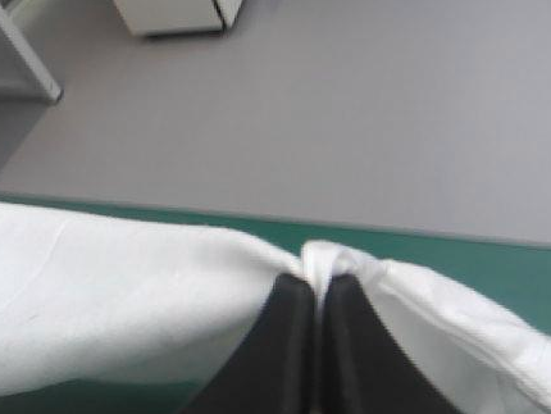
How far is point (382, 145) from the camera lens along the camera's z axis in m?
1.577

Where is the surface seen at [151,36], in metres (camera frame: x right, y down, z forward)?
(-0.430, -0.594, 2.193)

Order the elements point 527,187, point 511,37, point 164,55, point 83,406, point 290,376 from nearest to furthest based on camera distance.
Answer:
point 290,376
point 83,406
point 527,187
point 511,37
point 164,55

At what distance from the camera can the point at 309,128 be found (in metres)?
1.691

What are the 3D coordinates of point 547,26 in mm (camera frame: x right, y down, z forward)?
(748, -496, 1678)

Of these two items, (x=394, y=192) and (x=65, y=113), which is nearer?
(x=394, y=192)

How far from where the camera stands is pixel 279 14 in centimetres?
207.6

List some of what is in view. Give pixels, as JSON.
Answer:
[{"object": "T-shirt", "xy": [68, 286]}]

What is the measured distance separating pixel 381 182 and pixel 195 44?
929 millimetres

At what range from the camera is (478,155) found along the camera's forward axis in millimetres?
1464

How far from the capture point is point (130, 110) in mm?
1945

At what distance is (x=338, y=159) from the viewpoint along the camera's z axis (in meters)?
1.591

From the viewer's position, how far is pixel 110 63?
7.064ft

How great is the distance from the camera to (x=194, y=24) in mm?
1985

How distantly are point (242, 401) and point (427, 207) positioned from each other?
137.9cm

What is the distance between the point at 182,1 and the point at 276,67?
35.3cm

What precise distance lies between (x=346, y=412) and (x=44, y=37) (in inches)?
100.41

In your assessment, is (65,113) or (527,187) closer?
(527,187)
